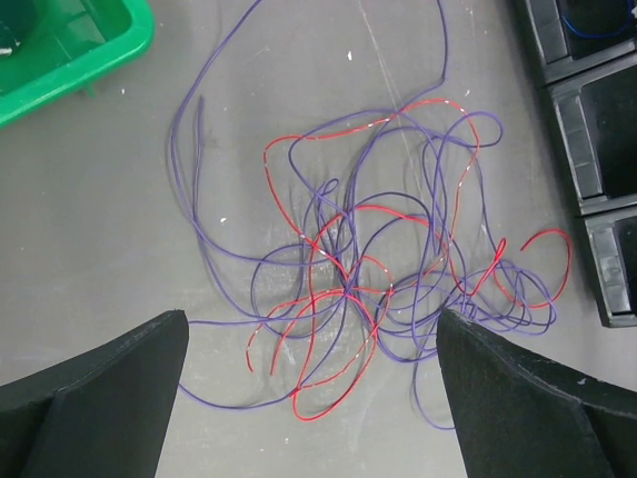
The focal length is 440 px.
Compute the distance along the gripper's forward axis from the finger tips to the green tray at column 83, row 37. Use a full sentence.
To be level with the green tray, the gripper must still advance 202 mm.
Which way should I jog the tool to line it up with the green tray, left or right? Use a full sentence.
To grasp the green tray, the jaws have to slide left.
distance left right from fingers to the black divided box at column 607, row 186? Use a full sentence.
Laterally, the black divided box at column 607, row 186 lies away from the gripper tips by 280 mm right.
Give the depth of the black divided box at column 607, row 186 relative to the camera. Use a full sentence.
By my estimate, the black divided box at column 607, row 186 is 403 mm from the camera.
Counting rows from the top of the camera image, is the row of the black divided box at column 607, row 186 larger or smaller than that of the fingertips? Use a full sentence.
The row number is smaller for the black divided box at column 607, row 186.
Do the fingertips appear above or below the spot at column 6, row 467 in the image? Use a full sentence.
The fingertips appear above the spot at column 6, row 467 in the image.
